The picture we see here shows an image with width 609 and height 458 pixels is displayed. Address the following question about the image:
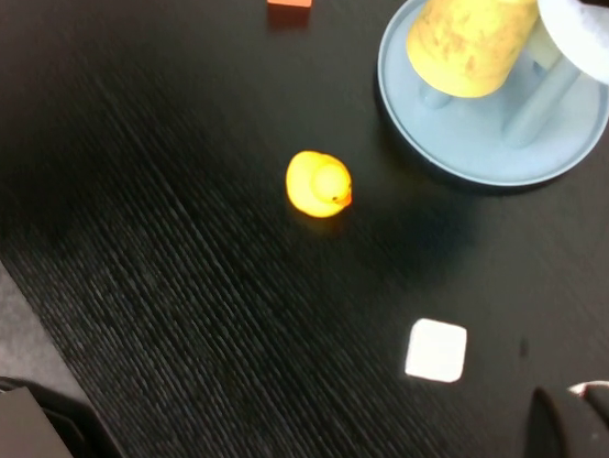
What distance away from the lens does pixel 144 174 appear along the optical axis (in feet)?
1.719

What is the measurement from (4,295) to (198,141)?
3.436 feet

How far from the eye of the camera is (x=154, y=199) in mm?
517

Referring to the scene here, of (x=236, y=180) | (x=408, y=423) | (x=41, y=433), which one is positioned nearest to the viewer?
(x=408, y=423)

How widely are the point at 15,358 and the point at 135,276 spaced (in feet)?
3.332

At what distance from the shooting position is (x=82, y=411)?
1.338 meters

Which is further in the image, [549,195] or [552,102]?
[549,195]

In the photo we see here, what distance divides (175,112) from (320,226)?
0.497ft

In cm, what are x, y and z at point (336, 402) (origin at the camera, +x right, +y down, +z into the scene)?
(2.3, 12.4, 47.3)

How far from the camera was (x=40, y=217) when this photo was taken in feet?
1.657

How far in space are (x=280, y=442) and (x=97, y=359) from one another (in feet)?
0.467

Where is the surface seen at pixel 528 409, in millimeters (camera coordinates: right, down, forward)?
(162, 131, 481)

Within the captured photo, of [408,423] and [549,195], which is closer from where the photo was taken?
[408,423]

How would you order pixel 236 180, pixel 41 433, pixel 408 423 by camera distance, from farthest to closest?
pixel 41 433 → pixel 236 180 → pixel 408 423

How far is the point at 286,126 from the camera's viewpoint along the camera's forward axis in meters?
0.548

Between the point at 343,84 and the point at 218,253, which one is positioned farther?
the point at 343,84

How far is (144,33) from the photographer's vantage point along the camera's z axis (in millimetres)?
568

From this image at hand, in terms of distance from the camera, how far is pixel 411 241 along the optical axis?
522 mm

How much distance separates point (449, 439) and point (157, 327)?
224 mm

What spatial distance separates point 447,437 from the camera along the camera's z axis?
0.470 metres

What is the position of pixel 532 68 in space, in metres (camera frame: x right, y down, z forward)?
(0.197, -0.138, 0.580)

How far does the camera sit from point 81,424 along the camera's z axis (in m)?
1.311
